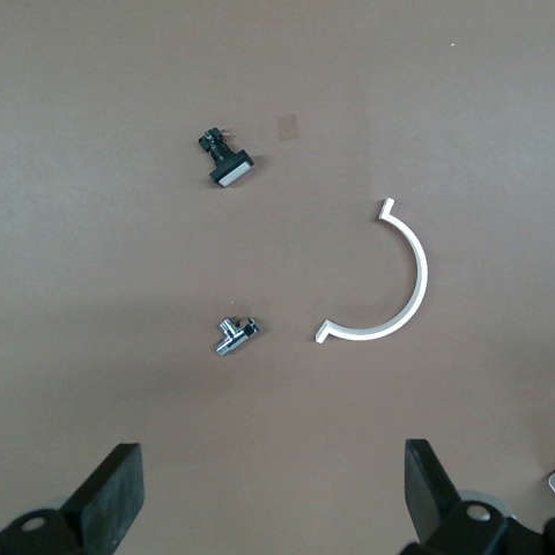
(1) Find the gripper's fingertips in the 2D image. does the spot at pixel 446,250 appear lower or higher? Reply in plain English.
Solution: The spot at pixel 446,250 is higher in the 2D image.
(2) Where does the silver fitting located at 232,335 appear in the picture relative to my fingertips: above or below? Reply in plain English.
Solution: The silver fitting located at 232,335 appears above the fingertips in the picture.
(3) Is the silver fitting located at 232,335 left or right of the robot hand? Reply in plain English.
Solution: In this image, the silver fitting located at 232,335 sits on the gripper's left.
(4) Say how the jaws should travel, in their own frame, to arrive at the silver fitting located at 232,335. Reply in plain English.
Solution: The hand-frame displacement from the fingertips to the silver fitting located at 232,335 is 7.8 cm to the left, 3.7 cm down and 38.6 cm forward.
